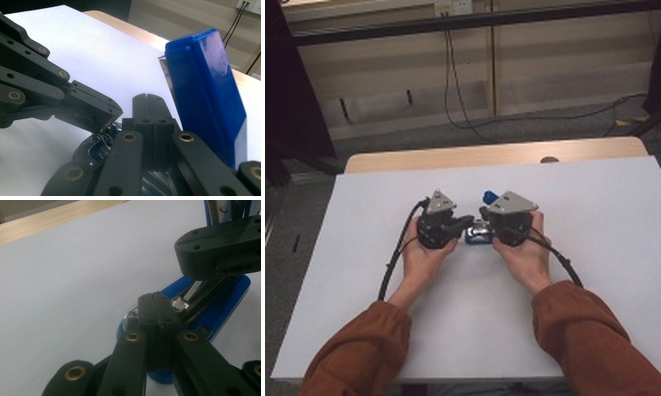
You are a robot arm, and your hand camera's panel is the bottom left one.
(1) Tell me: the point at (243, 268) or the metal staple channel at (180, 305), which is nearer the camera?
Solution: The point at (243, 268)
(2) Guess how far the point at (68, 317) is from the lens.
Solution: Roughly 0.149 m
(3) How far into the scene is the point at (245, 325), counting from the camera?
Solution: Roughly 0.145 m
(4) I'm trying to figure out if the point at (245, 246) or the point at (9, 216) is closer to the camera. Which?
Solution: The point at (245, 246)
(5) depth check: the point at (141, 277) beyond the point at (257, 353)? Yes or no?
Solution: Yes
